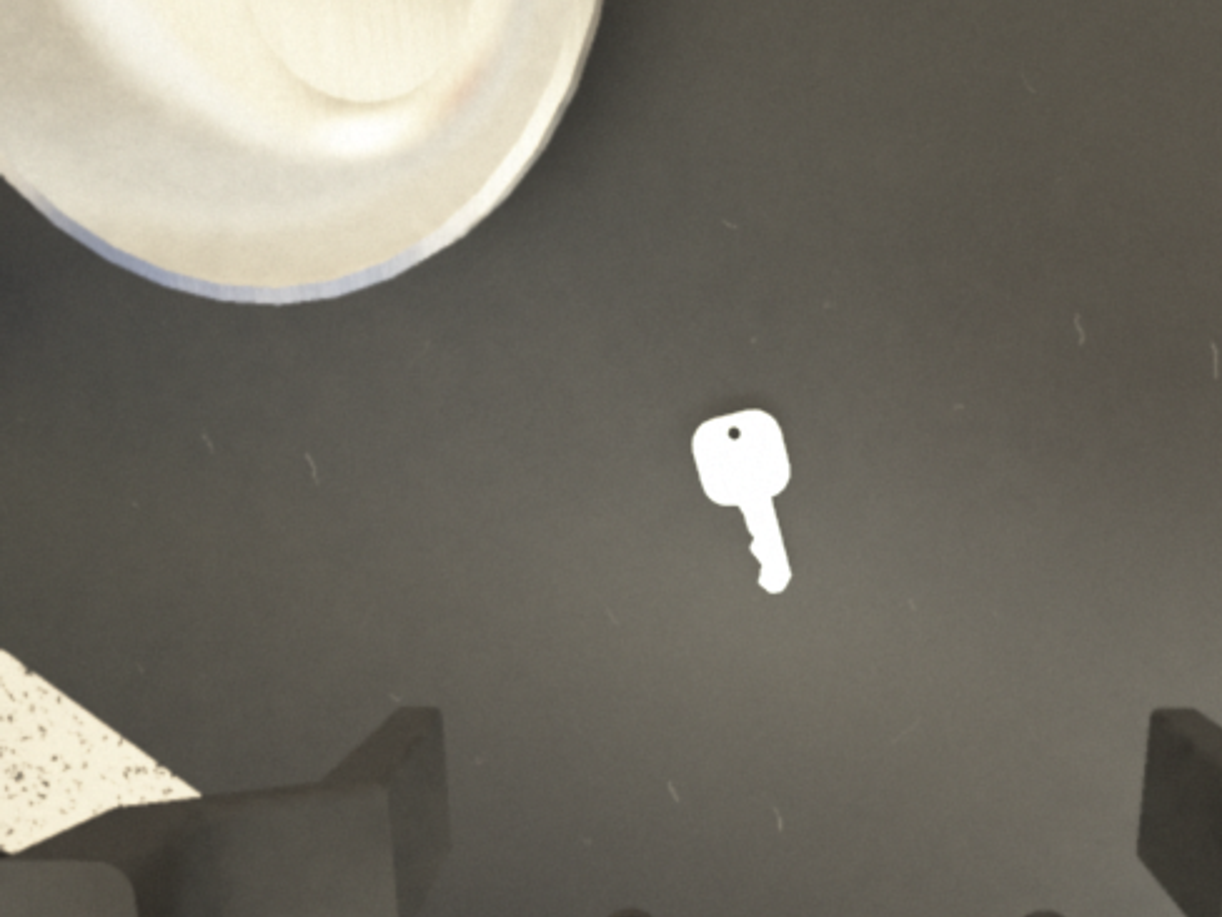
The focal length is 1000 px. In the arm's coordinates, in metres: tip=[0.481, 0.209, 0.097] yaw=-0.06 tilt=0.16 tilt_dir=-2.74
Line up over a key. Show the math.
Key: pixel (749, 479)
Where the gripper would land: (828, 545)
Error right in the image ≈ -0.019 m
Error up in the image ≈ 0.016 m
Image right, in the arm's axes = (cos(yaw), sin(yaw)) = (cos(-0.06), sin(-0.06)) = (0.998, -0.060)
Image up, in the arm's axes = (-sin(yaw), cos(yaw)) = (0.060, 0.998)
Move = error right × image right + error up × image up = -0.019 × (0.998, -0.060) + 0.016 × (0.060, 0.998) = (-0.018, 0.017) m
Goal = tip + move = (0.481, 0.209) + (-0.018, 0.017) = (0.463, 0.226) m
Length of the move = √((-0.018)² + 0.017²) = 0.025 m
Lined up to begin with (within 0.02 m)? 0.025 ≥ 0.02, so no
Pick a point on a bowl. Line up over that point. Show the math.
Bowl: pixel (289, 56)
Where the gripper would land: (828, 545)
Error right in the image ≈ -0.125 m
Error up in the image ≈ 0.111 m
Image right, in the arm's axes = (cos(yaw), sin(yaw)) = (cos(-0.06), sin(-0.06)) = (0.998, -0.060)
Image up, in the arm's axes = (-sin(yaw), cos(yaw)) = (0.060, 0.998)
Move = error right × image right + error up × image up = -0.125 × (0.998, -0.060) + 0.111 × (0.060, 0.998) = (-0.118, 0.118) m
Goal = tip + move = (0.481, 0.209) + (-0.118, 0.118) = (0.363, 0.327) m
Length of the move = √((-0.118)² + 0.118²) = 0.167 m
Lined up to begin with (within 0.02 m)? 0.167 ≥ 0.02, so no
